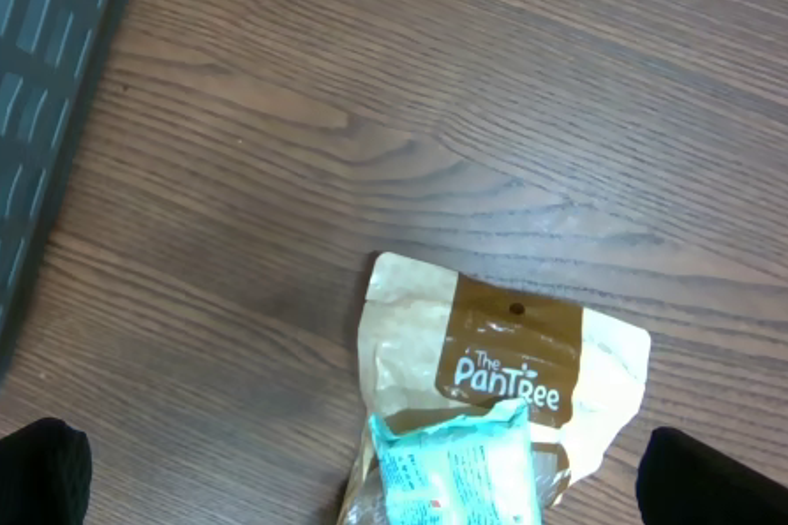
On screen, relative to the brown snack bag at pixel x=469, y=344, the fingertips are lower.
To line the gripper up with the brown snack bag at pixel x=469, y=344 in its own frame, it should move 5.7 centimeters to the right and 9.5 centimeters down.
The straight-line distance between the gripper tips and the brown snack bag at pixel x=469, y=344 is 19.9 centimeters.
